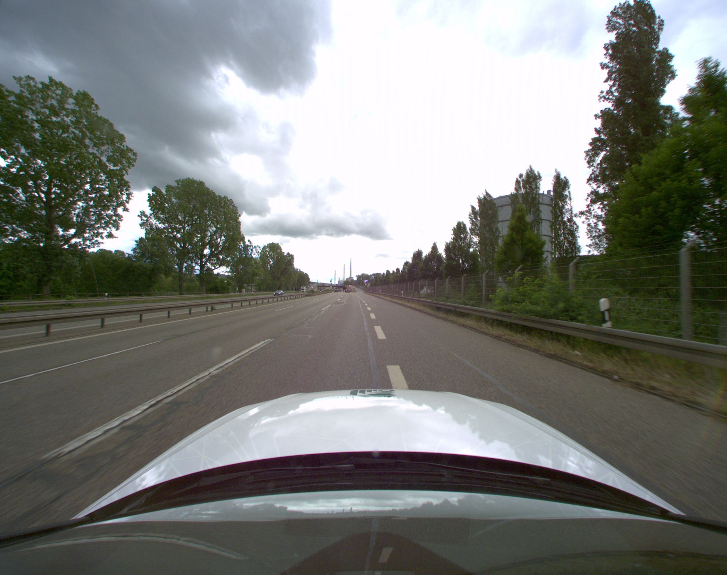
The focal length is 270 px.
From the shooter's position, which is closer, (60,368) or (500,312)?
(60,368)

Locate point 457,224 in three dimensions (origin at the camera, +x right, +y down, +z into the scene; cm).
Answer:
(739, -505, 2261)

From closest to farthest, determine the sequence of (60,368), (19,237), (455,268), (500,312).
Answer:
(60,368) → (500,312) → (455,268) → (19,237)

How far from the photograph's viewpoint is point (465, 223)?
22.8 metres

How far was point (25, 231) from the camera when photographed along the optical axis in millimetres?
28359

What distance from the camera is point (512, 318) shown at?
8510mm

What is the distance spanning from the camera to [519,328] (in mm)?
8610

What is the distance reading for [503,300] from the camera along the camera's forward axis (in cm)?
887

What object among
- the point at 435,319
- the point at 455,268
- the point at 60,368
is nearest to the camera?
the point at 60,368

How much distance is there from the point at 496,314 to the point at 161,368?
956 cm

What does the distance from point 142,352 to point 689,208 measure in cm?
1441

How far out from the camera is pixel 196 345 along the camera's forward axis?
751 cm

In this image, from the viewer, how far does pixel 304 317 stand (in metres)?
14.6

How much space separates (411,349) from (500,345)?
7.99 feet

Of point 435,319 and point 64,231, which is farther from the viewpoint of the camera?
point 64,231

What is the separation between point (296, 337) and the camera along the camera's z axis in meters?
8.58

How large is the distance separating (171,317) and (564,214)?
34.4 metres

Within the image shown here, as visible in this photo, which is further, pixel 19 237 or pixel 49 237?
pixel 49 237

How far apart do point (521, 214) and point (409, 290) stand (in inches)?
638

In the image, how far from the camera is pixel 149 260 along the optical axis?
144 ft

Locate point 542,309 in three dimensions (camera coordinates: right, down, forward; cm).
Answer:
(441, 60, 688)

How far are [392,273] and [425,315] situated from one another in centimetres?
4715

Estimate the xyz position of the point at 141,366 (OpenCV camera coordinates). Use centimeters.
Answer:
(-452, 159, 542)
